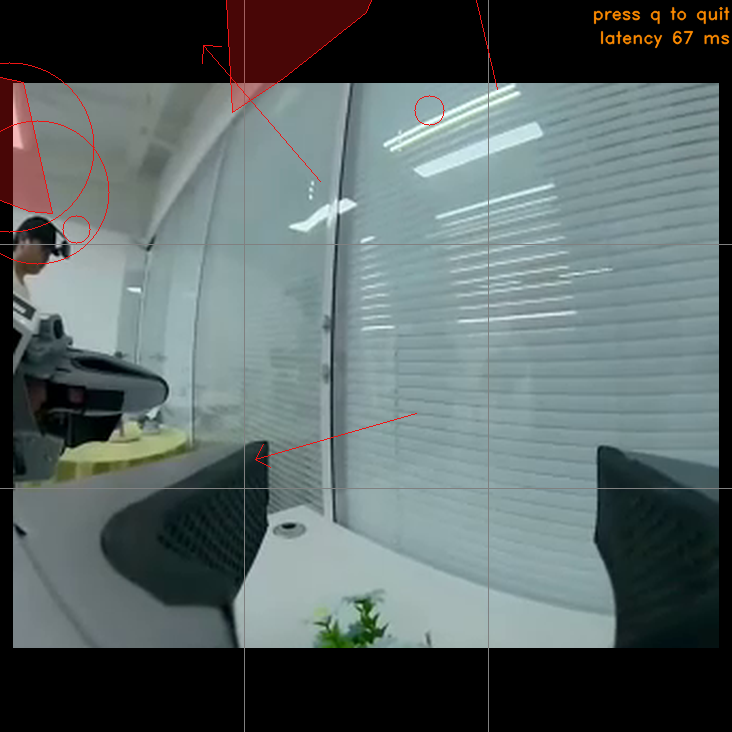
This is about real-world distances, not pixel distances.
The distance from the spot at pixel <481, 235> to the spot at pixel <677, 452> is 39.5 cm.
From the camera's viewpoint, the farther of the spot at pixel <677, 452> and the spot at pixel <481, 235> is the spot at pixel <481, 235>.
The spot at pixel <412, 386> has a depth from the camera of 55.0 cm.
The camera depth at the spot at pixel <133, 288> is 312.8 cm.
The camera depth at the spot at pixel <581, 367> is 34.5 cm.
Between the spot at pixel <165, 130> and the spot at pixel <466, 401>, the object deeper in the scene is the spot at pixel <165, 130>.
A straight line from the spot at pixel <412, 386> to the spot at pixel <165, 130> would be 351.1 cm long.
